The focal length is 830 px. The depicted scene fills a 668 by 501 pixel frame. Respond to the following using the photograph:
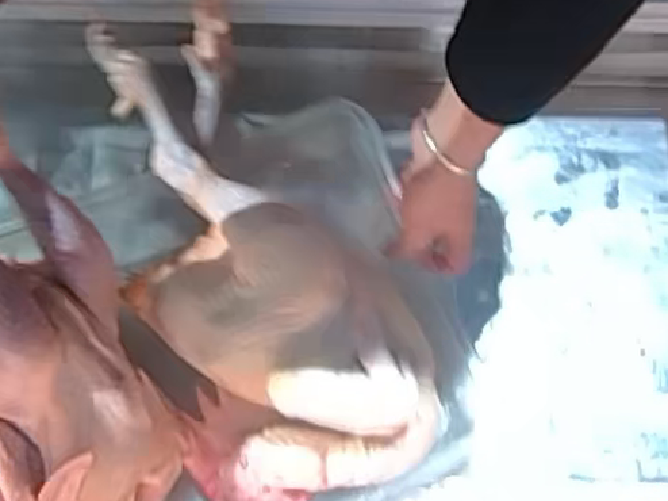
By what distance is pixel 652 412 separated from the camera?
26.93 inches

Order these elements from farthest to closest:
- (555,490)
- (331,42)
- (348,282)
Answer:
(331,42)
(555,490)
(348,282)

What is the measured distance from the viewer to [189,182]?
23.66 inches

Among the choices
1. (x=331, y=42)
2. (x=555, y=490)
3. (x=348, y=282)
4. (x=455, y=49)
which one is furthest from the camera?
(x=331, y=42)

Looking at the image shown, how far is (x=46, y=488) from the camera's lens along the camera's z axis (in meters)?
0.561

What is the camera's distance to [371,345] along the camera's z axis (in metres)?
0.571

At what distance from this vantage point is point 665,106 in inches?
30.61

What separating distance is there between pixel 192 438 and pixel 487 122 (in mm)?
321

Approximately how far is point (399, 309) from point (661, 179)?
1.013 ft

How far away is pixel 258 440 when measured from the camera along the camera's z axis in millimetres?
613

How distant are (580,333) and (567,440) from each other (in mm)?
90

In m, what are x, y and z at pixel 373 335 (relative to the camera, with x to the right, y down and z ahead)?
(0.027, 0.058, 0.575)

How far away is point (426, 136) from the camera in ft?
1.882

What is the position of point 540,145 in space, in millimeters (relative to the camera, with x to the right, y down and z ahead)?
(189, -96, 766)

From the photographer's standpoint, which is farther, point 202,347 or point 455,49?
point 202,347

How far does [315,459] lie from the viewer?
0.602 metres

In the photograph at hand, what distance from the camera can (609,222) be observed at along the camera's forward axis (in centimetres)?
74.0

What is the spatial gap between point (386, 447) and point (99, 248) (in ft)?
0.808

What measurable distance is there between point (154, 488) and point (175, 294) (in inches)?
5.40

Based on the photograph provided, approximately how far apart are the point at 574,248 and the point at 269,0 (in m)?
0.337

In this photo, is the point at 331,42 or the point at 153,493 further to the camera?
the point at 331,42

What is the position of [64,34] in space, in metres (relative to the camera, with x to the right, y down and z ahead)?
(-0.246, -0.197, 0.754)

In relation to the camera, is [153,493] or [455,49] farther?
[153,493]
